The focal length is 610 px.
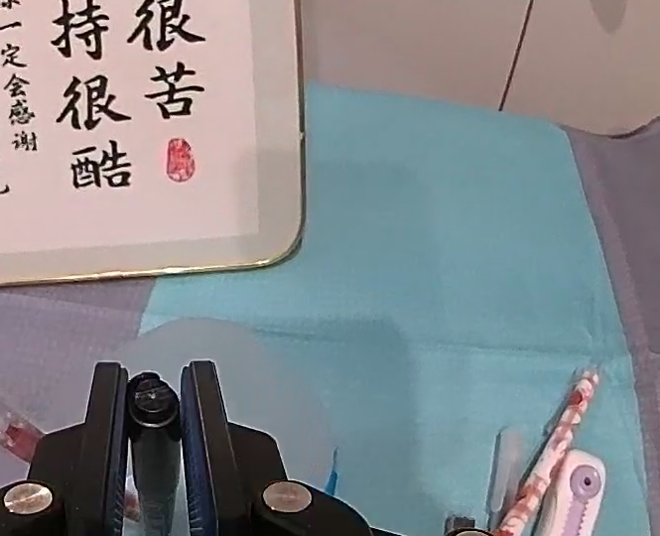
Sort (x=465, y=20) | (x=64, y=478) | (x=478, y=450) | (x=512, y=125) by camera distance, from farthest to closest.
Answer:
(x=465, y=20) > (x=512, y=125) > (x=478, y=450) > (x=64, y=478)

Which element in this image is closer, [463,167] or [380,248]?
[380,248]

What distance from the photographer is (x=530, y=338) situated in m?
0.298

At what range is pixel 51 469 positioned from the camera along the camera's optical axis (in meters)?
0.086

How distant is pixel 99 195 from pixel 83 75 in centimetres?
5.6

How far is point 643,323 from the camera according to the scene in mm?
314

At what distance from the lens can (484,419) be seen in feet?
0.884

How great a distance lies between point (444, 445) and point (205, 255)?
0.143 m

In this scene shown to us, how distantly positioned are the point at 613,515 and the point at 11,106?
13.01 inches

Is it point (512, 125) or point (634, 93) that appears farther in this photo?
point (634, 93)

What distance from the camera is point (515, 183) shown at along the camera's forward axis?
1.203ft

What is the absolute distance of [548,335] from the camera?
30.1 cm

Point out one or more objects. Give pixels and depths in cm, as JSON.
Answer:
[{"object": "cup", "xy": [297, 427], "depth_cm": 15.9}, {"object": "white-and-purple correction tape", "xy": [568, 512], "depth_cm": 23.2}, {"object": "black pen", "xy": [154, 465], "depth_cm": 11.5}]

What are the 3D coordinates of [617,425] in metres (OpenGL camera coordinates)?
(0.147, -0.077, -0.274)

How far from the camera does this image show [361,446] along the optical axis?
255 millimetres

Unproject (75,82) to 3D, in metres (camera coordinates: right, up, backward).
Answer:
(-0.106, 0.080, -0.237)

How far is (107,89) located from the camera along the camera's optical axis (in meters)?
0.242

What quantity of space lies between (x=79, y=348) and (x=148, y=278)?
0.050 m
